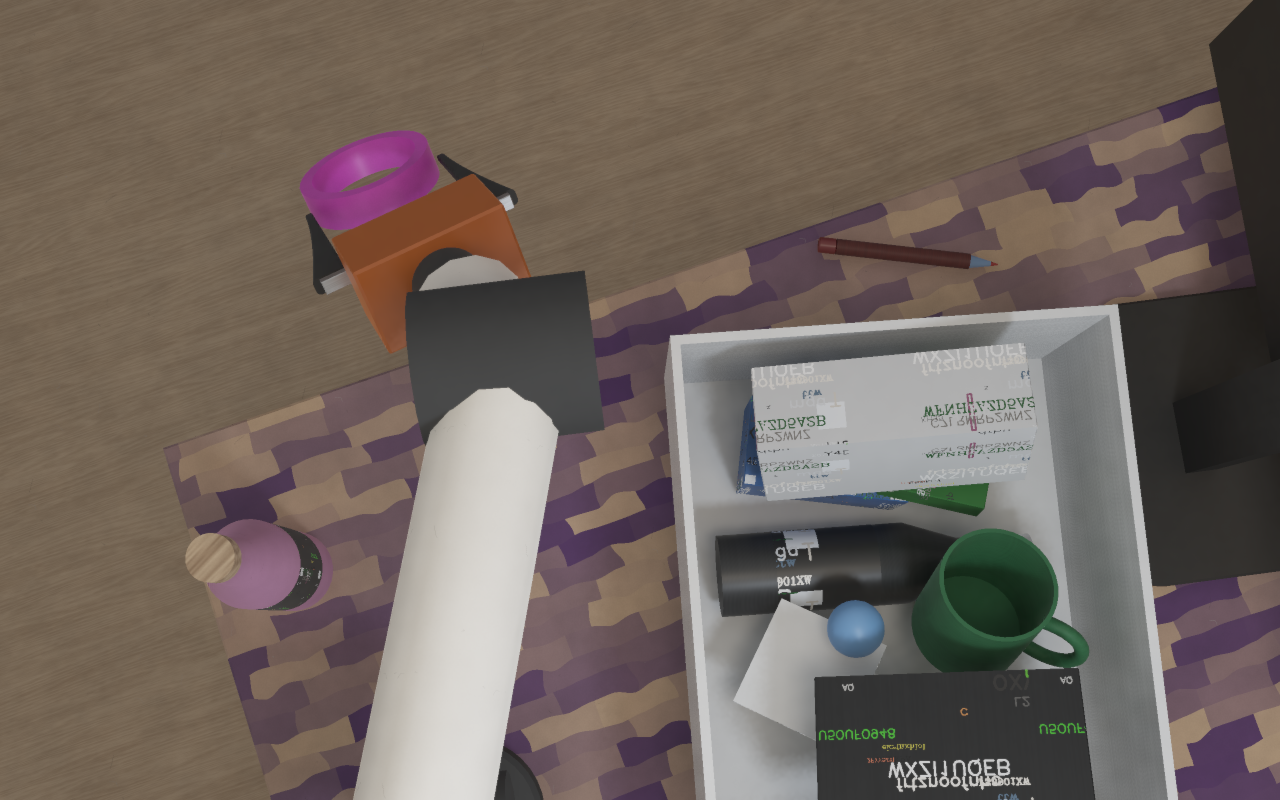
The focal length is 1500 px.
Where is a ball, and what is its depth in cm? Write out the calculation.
Position in the image: (855, 629)
Edges: (835, 608), (875, 648)
Size in the image = sqrt((875 - 835)**2 + (648 - 608)**2) = 57 px
Physical size ~ 3.8 cm
Distance = focal length * physical size / size in the image = 1500 * 3.8 / 57 = 100.0 cm
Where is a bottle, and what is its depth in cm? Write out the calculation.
Position in the image: (826, 566)
Edges: (717, 576), (940, 560)
Size in the image = sqrt((940 - 717)**2 + (576 - 560)**2) = 224 px
Physical size ~ 16.2 cm
Distance = focal length * physical size / size in the image = 1500 * 16.2 / 224 = 108.5 cm
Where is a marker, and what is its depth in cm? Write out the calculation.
Position in the image: (900, 253)
Edges: (818, 244), (997, 264)
Size in the image = sqrt((997 - 818)**2 + (264 - 244)**2) = 180 px
Physical size ~ 14.1 cm
Distance = focal length * physical size / size in the image = 1500 * 14.1 / 180 = 117.5 cm
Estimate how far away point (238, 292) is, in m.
2.070
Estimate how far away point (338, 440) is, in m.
1.158
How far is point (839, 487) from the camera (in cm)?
103.0
